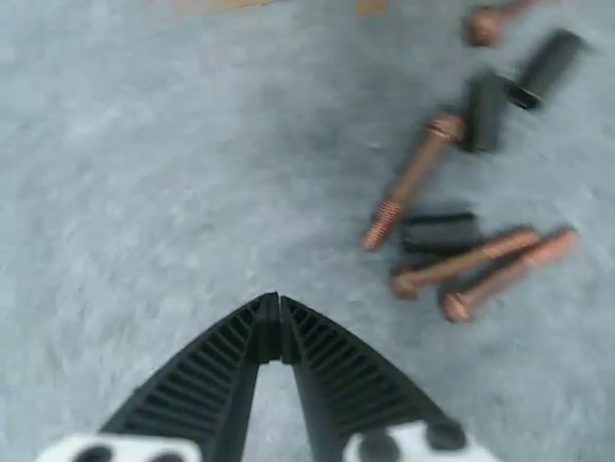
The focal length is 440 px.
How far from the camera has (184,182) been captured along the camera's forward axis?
188 millimetres

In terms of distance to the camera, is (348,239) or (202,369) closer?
(202,369)

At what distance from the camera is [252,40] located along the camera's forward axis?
175mm

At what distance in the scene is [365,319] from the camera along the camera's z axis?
21.1 cm

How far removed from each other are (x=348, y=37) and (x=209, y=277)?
4.69 inches

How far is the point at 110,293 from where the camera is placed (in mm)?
198

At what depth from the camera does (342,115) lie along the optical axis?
0.185 metres

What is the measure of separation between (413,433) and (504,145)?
156 mm

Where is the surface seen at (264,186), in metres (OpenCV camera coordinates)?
(-0.015, -0.017, 0.191)

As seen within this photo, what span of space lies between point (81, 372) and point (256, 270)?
0.316ft

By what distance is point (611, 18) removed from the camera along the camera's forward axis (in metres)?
0.182

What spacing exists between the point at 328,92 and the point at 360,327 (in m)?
0.110

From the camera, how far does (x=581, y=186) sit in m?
0.201

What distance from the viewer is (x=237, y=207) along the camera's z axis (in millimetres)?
192

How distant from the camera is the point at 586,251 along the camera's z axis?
209mm

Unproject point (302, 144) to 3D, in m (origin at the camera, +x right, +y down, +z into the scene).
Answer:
(0.002, -0.035, 0.187)

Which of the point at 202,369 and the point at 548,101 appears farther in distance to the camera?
the point at 548,101

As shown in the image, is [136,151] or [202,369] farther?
[136,151]

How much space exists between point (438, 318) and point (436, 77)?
112 millimetres

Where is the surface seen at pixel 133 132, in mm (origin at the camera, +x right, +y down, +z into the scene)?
(-68, -39, 181)

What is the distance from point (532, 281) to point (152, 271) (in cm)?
18.0
